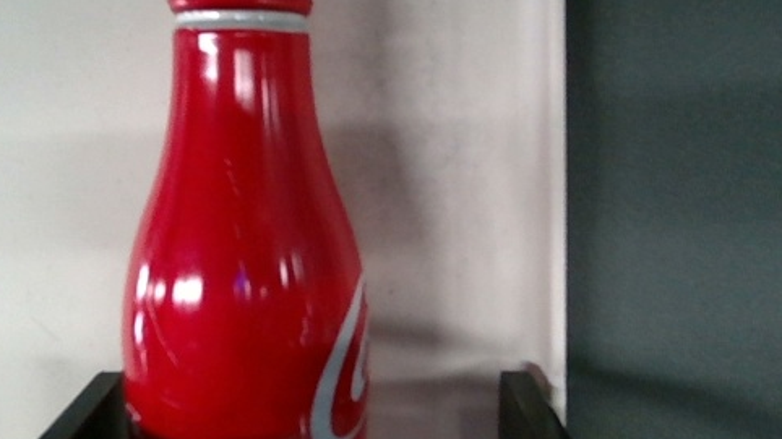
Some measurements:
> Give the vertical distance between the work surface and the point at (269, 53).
approx. 0.042 m
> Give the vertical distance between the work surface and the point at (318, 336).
approx. 0.047 m
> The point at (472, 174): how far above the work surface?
approx. 0.000 m
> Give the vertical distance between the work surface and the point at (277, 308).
approx. 0.052 m
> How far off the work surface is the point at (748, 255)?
approx. 0.000 m
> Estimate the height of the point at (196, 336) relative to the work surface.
approx. 0.057 m
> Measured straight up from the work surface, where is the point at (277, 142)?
approx. 0.043 m
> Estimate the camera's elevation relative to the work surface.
approx. 0.167 m
